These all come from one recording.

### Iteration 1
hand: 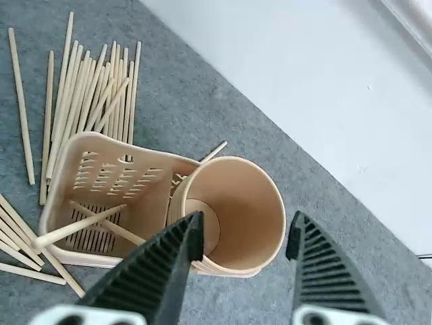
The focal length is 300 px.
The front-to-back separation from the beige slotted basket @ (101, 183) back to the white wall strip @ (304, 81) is 18.1 cm.
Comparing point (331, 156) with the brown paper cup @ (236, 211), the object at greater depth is point (331, 156).
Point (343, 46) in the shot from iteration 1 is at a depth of 39.4 cm.

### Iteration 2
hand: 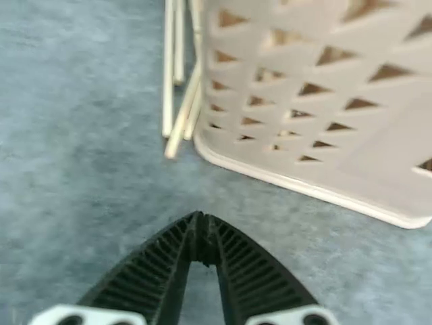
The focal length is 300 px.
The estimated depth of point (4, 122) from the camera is 17.4 cm.
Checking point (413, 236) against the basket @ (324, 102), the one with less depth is the basket @ (324, 102).
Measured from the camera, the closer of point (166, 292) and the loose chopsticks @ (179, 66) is point (166, 292).
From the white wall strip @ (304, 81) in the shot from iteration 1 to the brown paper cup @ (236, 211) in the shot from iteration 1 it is 27.4 cm.
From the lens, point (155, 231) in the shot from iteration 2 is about 15.5 cm away.
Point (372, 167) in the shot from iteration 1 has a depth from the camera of 50.1 cm.
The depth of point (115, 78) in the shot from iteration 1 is 40.8 cm.
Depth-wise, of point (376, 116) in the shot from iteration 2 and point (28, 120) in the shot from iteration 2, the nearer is point (376, 116) in the shot from iteration 2.
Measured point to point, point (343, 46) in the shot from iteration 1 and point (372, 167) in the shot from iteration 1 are 21.1 cm apart.
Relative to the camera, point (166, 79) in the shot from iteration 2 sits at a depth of 19.6 cm.
